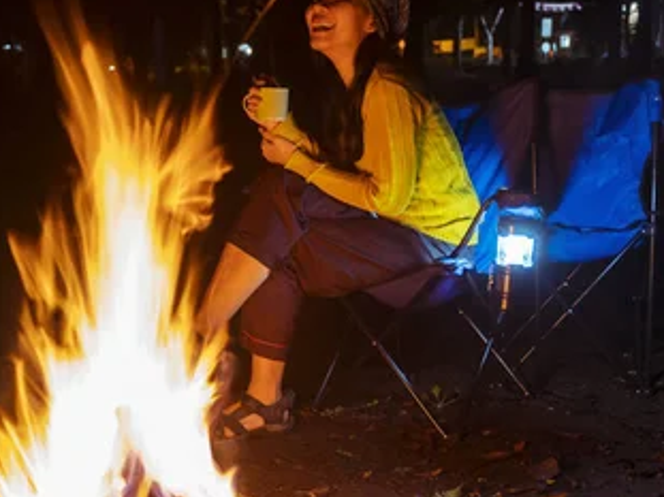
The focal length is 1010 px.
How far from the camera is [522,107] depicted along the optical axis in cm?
520

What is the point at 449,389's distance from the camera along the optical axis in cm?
525

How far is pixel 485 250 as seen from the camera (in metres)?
5.11

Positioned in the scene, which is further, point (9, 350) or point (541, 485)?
point (9, 350)

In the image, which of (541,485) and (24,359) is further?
(24,359)

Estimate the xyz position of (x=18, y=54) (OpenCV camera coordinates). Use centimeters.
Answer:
(-1210, -753, 3852)

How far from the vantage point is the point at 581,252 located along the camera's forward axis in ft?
17.1

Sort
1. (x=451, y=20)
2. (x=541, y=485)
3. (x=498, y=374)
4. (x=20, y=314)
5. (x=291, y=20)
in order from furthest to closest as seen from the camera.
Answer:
(x=451, y=20), (x=291, y=20), (x=20, y=314), (x=498, y=374), (x=541, y=485)

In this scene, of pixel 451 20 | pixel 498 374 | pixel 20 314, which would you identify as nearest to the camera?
pixel 498 374

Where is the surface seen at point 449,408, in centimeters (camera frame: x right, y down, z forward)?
(56, 77, 495)

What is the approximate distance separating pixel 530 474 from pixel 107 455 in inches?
69.2

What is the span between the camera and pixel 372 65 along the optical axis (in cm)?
463

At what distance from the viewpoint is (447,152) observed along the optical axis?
15.5 ft

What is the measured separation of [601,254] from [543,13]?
141 feet

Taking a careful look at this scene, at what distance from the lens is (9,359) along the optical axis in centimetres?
567

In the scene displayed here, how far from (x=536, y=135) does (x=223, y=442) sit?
86.2 inches

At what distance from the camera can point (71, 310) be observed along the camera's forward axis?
4736 millimetres

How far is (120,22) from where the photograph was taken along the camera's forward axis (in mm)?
21892

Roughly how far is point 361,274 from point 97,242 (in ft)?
4.08

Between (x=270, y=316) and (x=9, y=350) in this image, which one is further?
(x=9, y=350)

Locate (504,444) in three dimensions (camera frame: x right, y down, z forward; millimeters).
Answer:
(749, 858, 4502)

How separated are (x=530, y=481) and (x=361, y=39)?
6.78ft

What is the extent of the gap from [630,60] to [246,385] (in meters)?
28.9
